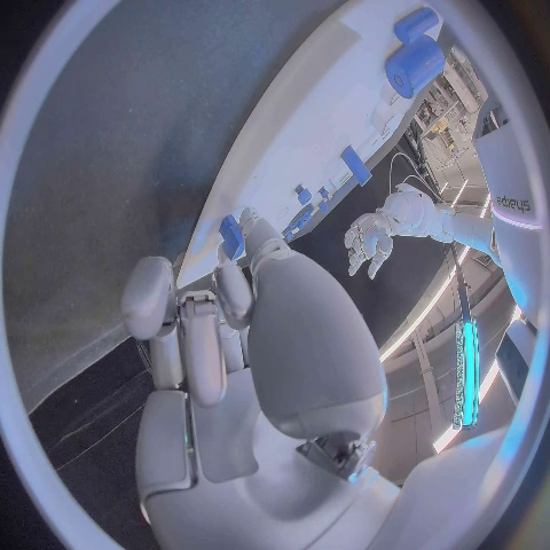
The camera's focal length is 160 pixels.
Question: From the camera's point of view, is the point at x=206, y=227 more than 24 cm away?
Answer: No

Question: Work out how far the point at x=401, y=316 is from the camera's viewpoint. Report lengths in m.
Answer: 1.097 m

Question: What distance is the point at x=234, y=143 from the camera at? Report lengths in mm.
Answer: 73 mm

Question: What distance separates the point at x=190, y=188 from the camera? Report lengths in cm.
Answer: 7.8 cm

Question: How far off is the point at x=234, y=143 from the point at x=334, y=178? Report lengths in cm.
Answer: 23.2 cm

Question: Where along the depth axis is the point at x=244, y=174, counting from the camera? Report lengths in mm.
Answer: 88 mm

